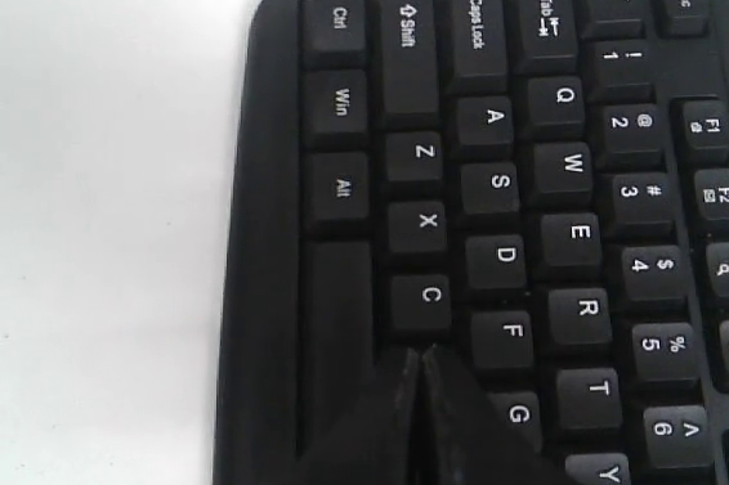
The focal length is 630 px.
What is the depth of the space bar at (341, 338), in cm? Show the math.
Real size ≈ 1.7 cm
Opposite edges: (304, 338), (372, 338)
Apparent size = 372 − 304 = 68 px
Distance from the camera = focal length × real size ÷ apparent size = 630 × 1.7 ÷ 68 = 15.8 cm
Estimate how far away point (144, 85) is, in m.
0.182
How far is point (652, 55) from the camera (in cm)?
17.2
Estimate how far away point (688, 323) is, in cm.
15.3
